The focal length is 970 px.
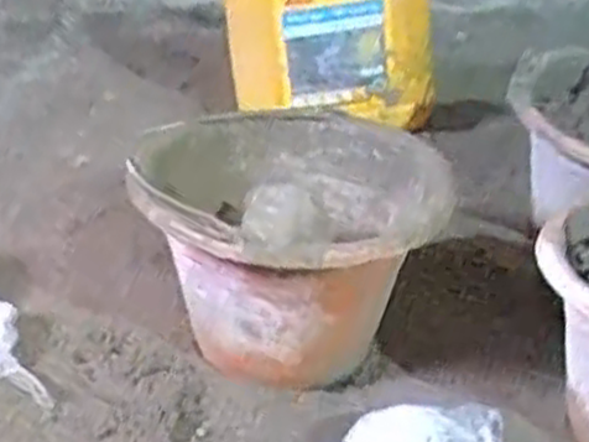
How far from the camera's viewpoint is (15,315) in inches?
33.20

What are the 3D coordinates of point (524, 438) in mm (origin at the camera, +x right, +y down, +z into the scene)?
(182, 173, 772)

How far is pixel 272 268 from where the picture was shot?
0.70m

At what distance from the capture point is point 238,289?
0.74 metres

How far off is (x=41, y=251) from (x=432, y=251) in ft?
1.27

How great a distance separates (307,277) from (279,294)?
0.115 ft

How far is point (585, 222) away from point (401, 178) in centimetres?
17.4

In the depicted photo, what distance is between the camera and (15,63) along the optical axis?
1.32 metres

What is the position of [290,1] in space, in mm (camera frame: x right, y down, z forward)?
(-5, -249, 1110)

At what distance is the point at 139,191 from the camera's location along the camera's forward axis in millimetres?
751

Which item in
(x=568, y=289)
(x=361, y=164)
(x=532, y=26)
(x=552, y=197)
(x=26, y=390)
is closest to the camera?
(x=568, y=289)

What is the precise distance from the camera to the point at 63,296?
0.90 meters

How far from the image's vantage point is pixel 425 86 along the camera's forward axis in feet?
3.81

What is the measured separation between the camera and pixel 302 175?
3.018ft

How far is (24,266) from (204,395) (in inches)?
10.82

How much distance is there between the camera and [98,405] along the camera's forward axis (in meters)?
0.79

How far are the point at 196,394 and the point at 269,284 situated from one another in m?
0.12

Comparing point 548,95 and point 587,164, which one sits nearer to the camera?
point 587,164

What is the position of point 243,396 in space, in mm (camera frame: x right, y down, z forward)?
(-41, 142, 783)

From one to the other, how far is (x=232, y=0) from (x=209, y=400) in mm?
581

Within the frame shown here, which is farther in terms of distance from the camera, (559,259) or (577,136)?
(577,136)

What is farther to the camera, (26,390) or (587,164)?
(587,164)

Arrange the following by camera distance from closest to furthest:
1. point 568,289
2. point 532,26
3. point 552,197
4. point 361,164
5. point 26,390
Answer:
1. point 568,289
2. point 26,390
3. point 361,164
4. point 552,197
5. point 532,26
